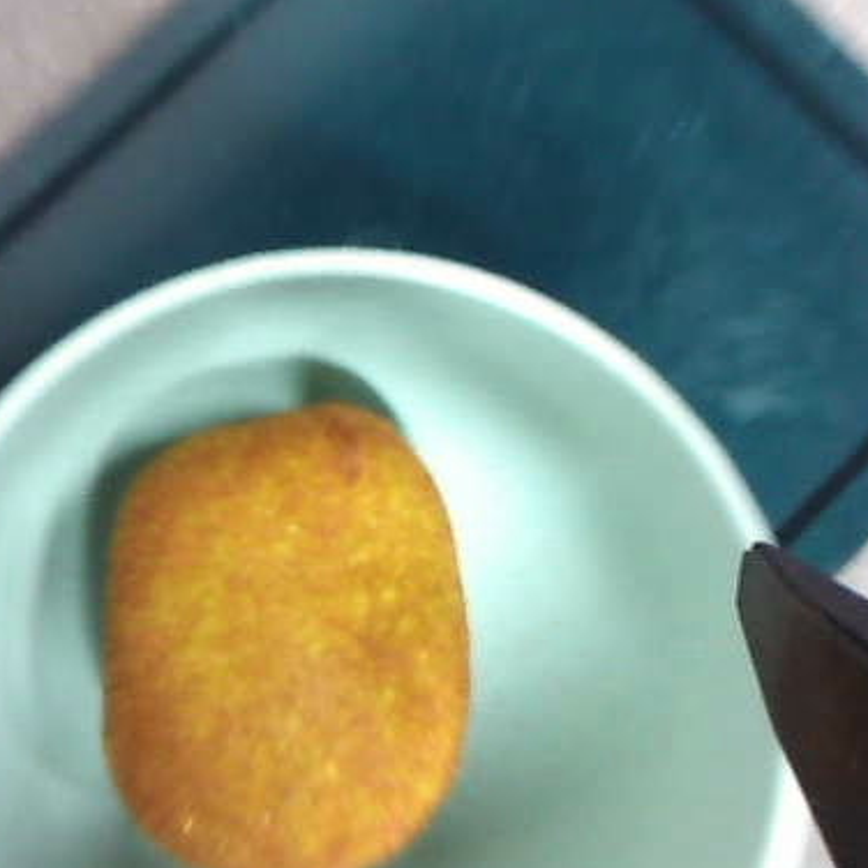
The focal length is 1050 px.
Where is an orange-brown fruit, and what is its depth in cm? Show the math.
Pixel: (287, 638)
Edges: (102, 640), (467, 640)
Size in pixels = 467 - 102 = 365 px
Actual size: about 5.4 cm
Distance = focal length * actual size / size in pixels = 1050 * 5.4 / 365 = 15.5 cm
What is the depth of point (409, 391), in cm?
18.0
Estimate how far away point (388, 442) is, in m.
0.166
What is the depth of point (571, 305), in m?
0.204
